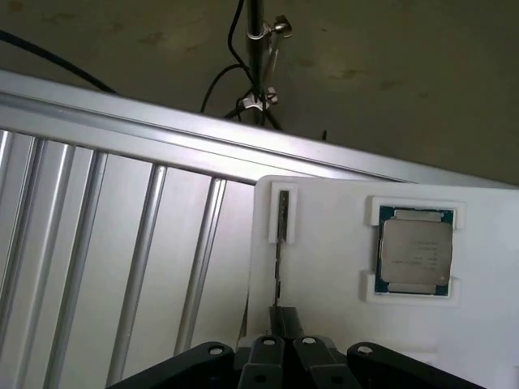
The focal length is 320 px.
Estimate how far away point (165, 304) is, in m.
0.207
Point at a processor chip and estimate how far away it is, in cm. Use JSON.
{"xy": [415, 237], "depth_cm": 18.9}
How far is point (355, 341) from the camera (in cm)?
20.1
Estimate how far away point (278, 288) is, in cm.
19.8
